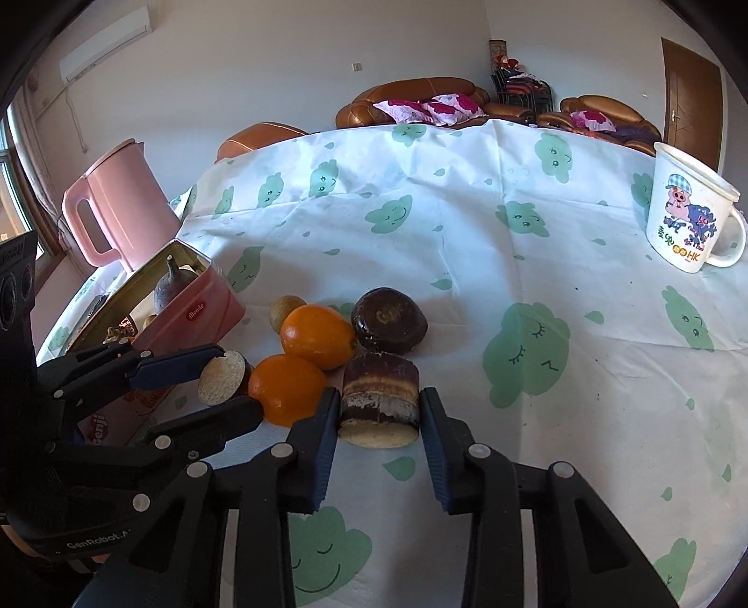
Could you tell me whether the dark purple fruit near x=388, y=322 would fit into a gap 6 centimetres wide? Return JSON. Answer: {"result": true}
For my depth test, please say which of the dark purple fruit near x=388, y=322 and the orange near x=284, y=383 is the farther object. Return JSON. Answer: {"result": "dark purple fruit"}
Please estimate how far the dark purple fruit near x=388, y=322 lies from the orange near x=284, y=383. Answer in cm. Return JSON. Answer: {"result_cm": 5.8}
